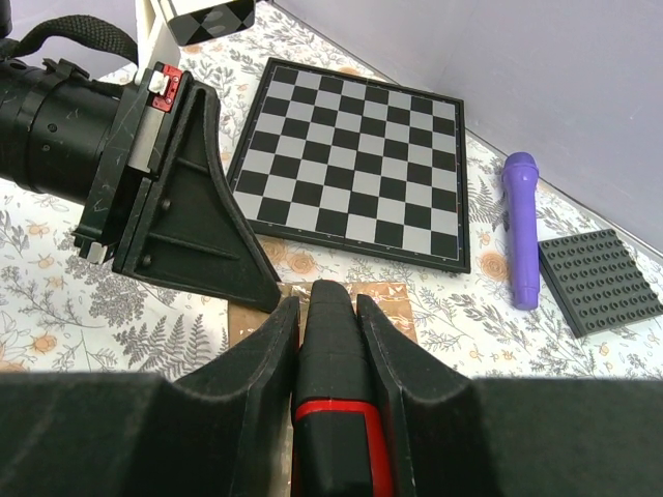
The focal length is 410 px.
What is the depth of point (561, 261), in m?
0.519
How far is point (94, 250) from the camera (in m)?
0.175
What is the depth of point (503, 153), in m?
0.655
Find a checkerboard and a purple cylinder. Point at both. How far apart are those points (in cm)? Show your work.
Checkerboard: pixel (348, 163), depth ~ 54.8 cm
Purple cylinder: pixel (519, 175), depth ~ 55.9 cm
Offset across the image ~ 23.7 cm
Depth offset = 55.9 - 54.8 = 1.1 cm
Distance = sqrt(offset across the image**2 + depth offset**2) = sqrt(23.7**2 + 1.1**2) = 23.7 cm
